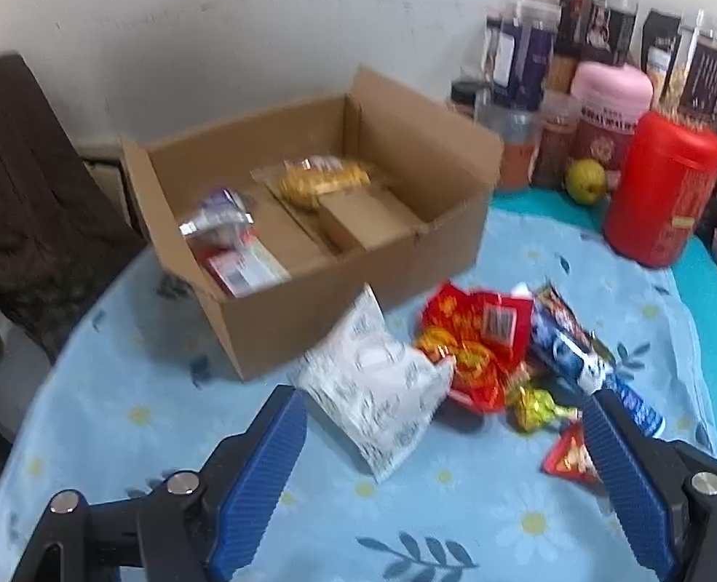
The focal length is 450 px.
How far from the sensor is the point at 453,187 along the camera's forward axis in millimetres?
385

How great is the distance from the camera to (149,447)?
0.263m

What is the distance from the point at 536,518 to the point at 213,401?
0.738 feet

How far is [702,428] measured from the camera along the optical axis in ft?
0.790

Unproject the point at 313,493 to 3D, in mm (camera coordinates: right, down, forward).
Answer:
(-31, 122, 250)

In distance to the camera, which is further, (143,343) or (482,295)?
(143,343)

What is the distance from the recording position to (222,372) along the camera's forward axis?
0.316 m

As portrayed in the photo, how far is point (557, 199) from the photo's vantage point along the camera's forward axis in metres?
0.497

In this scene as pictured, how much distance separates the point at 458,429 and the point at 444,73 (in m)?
0.528

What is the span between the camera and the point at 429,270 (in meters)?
0.352

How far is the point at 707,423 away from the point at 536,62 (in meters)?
0.366

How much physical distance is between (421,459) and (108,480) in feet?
0.685

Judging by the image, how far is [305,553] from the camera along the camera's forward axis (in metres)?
0.222

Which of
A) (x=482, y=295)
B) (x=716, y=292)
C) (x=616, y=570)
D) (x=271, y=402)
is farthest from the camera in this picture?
(x=716, y=292)

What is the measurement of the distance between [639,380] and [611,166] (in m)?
0.306

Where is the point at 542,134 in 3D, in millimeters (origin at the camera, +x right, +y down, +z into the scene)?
(210, -184, 466)

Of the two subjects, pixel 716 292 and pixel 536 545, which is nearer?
pixel 536 545

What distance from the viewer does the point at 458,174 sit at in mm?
371

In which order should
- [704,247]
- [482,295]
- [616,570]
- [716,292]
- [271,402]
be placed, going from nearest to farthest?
[271,402] → [616,570] → [482,295] → [716,292] → [704,247]

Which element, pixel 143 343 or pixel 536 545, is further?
pixel 143 343

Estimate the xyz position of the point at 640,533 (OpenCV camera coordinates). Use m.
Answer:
(0.051, 0.048, 0.064)

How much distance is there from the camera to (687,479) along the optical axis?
6.3cm

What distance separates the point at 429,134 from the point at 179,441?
0.326m
